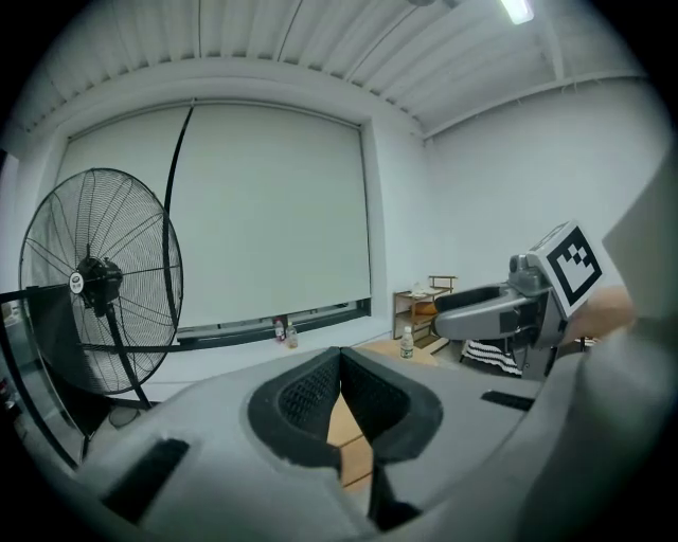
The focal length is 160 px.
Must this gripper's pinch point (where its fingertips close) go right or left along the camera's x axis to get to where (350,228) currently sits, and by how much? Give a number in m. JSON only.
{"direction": "right", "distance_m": 0.092}

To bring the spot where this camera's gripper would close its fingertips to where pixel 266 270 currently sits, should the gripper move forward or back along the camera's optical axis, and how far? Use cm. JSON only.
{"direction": "forward", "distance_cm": 106.1}

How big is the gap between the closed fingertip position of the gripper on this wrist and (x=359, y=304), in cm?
181.1

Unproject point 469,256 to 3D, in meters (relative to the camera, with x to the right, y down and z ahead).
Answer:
(1.603, -0.177, 1.652)

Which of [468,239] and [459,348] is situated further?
[468,239]

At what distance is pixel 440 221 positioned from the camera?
1932 mm

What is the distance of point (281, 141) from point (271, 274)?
118.1cm

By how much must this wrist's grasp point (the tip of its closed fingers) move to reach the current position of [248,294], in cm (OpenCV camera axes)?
(-70.0, 12.7, 100.0)

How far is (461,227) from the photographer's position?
5.553ft

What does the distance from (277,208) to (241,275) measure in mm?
597

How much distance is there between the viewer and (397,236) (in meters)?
1.544

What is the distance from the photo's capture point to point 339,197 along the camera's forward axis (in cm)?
144.6

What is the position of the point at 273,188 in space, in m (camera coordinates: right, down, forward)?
(-0.531, -0.664, 1.154)

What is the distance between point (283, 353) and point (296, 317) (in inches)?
18.70

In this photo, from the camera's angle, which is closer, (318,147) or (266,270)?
(266,270)

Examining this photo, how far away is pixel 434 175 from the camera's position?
6.056 feet

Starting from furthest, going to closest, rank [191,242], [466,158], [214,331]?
[466,158], [214,331], [191,242]

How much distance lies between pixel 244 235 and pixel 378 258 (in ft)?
3.976

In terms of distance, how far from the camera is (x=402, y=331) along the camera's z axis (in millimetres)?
1612

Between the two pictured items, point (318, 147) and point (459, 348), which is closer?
point (318, 147)

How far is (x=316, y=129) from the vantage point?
1.280m

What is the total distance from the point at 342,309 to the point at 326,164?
5.113 feet

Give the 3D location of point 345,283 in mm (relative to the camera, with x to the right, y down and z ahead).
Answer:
(59, 117, 1527)

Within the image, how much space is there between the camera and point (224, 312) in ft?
3.353

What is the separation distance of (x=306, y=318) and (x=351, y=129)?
7.108 ft

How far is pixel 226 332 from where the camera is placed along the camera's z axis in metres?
1.223

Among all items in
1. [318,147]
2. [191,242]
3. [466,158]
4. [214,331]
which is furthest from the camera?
[466,158]
